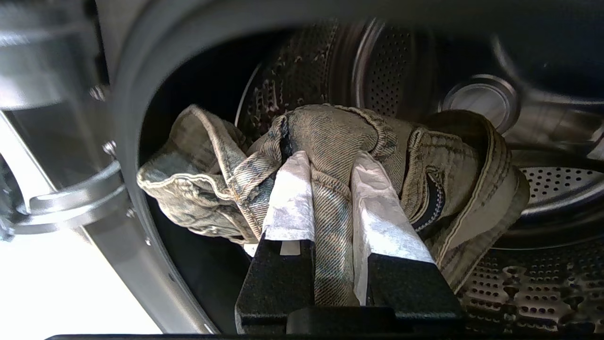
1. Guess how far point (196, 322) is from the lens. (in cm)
40 cm.
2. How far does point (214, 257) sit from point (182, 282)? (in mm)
42 mm.
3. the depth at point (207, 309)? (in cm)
35 cm.
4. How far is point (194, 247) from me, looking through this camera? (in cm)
33 cm.
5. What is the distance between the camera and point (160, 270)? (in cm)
38 cm.
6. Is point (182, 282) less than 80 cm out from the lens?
Yes.
